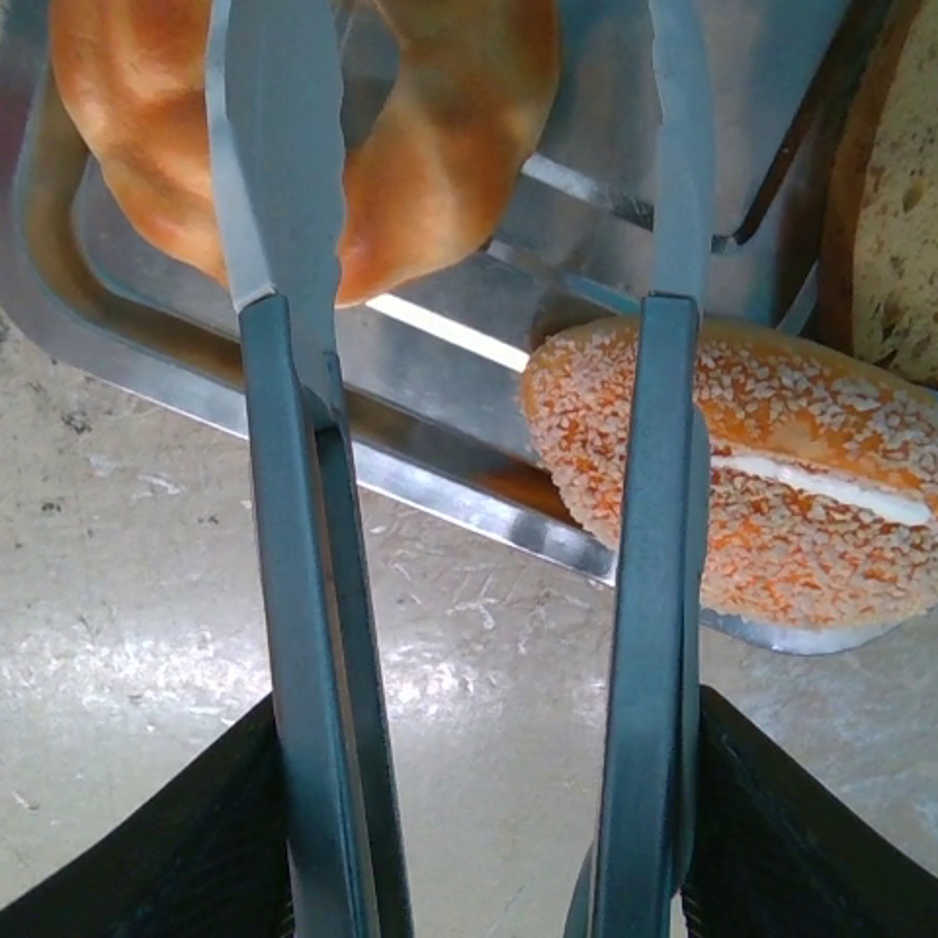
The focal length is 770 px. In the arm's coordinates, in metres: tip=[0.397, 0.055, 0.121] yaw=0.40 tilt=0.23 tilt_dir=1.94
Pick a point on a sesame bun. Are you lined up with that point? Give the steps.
Sesame bun: at (770, 491)
Spot straight below the gripper: (489, 488)
Error right in the picture ≈ 0.054 m
Error up in the picture ≈ 0.013 m
Picture right, in the arm's axes = (cos(yaw), sin(yaw)) = (cos(0.40), sin(0.40)) = (0.921, 0.389)
Picture up, in the arm's axes = (-sin(yaw), cos(yaw)) = (-0.389, 0.921)
Move = error right * picture right + error up * picture up = 0.054 * (0.921, 0.389) + 0.013 * (-0.389, 0.921) = (0.045, 0.033) m
New position = tip + move = (0.397, 0.055) + (0.045, 0.033) = (0.442, 0.088) m
Length of the move = sqrt(0.045^2 + 0.033^2) = 0.056 m
Lined up (within 0.02 m)? 0.056 >= 0.02, so no
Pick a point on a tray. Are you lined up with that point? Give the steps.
Tray: at (88, 274)
Spot straight below the gripper: (489, 488)
Error right in the picture ≈ -0.098 m
Error up in the picture ≈ 0.056 m
Picture right, in the arm's axes = (cos(yaw), sin(yaw)) = (cos(0.40), sin(0.40)) = (0.921, 0.389)
Picture up, in the arm's axes = (-sin(yaw), cos(yaw)) = (-0.389, 0.921)
Move = error right * picture right + error up * picture up = -0.098 * (0.921, 0.389) + 0.056 * (-0.389, 0.921) = (-0.112, 0.013) m
New position = tip + move = (0.397, 0.055) + (-0.112, 0.013) = (0.285, 0.068) m
Length of the move = sqrt((-0.112)^2 + 0.013^2) = 0.113 m
Lined up (within 0.02 m)? 0.113 >= 0.02, so no
